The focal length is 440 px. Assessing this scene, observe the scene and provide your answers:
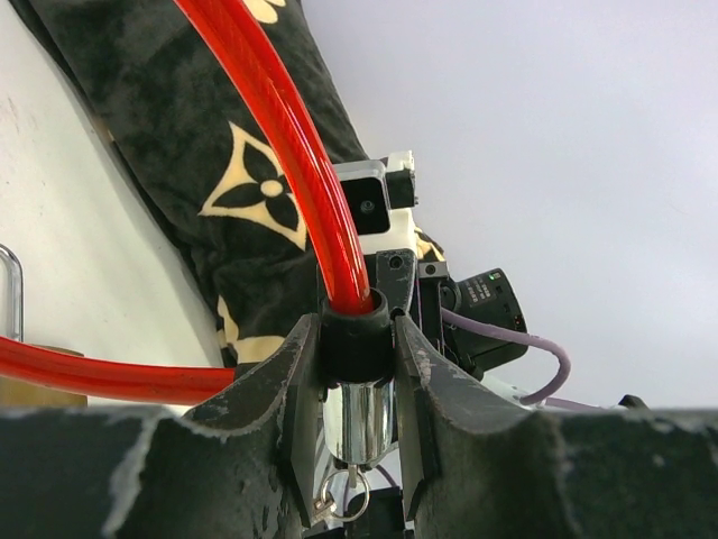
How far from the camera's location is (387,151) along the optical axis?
70.1cm

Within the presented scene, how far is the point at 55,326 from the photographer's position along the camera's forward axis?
34.2 centimetres

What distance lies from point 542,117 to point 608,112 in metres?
0.10

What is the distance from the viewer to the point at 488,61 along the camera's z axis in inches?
25.87

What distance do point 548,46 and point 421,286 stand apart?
1.841 feet

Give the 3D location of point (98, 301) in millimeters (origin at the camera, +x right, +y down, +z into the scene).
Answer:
(-243, 30, 394)

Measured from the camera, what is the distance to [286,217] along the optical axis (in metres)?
0.50

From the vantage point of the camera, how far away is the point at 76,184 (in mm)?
429

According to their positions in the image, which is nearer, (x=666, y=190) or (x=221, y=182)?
(x=221, y=182)

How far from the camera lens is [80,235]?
16.00 inches

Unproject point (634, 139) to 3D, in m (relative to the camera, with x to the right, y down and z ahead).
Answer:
(0.405, -0.194, 0.654)

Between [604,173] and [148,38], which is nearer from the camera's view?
[148,38]

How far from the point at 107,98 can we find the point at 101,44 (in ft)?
0.18

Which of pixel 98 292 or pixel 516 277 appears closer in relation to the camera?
pixel 98 292

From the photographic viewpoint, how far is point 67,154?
0.43 m

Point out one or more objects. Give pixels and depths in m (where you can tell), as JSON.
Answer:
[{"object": "red cable", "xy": [293, 136]}, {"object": "chrome cylinder", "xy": [359, 421], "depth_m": 0.138}, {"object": "small key", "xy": [324, 511]}]

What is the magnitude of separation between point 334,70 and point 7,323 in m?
0.56

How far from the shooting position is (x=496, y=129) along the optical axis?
67.5 cm
